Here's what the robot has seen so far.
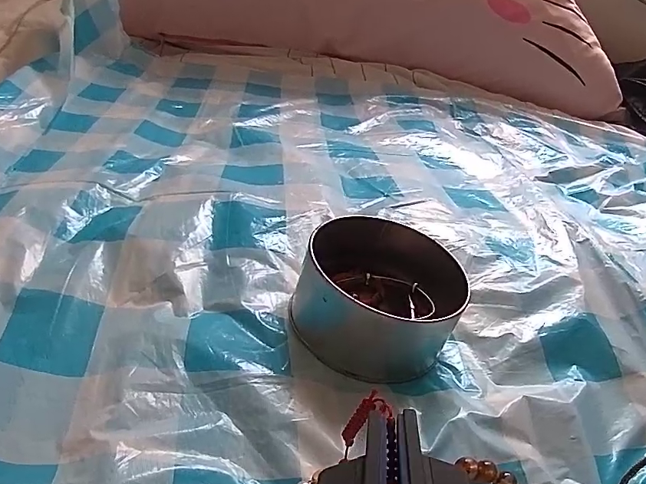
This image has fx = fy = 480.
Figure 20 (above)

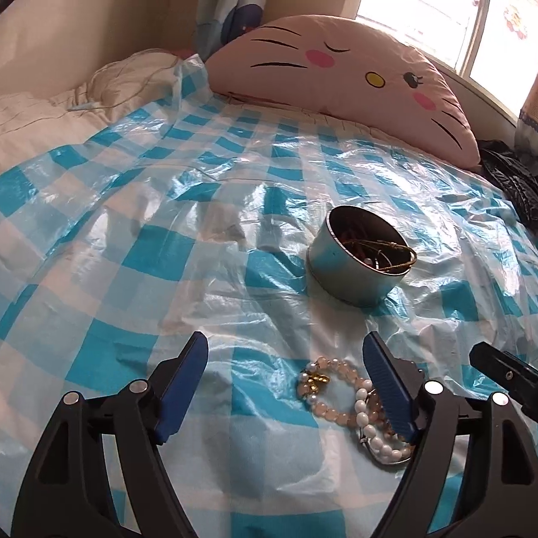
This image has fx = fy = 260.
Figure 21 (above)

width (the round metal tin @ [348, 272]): 8.7 cm
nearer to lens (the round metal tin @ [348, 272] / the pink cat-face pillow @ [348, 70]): The round metal tin
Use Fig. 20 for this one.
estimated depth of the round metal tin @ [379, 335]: 24.2 cm
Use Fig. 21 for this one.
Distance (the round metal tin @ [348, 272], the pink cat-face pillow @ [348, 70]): 79.0 cm
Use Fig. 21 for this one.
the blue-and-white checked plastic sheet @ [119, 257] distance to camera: 19.1 cm
